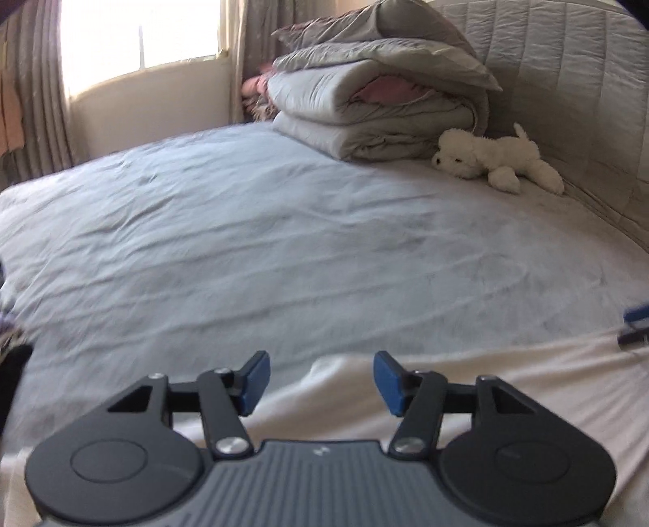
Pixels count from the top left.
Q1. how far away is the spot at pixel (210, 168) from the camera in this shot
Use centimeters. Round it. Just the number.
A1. 64

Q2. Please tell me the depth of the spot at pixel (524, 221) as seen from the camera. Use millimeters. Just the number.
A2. 414

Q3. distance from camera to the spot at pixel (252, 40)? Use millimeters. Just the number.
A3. 1619

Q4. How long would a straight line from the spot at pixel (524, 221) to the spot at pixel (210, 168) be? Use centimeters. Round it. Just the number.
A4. 66

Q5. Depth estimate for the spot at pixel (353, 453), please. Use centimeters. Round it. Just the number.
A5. 6

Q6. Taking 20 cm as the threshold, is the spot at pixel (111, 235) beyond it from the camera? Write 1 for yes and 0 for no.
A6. 1

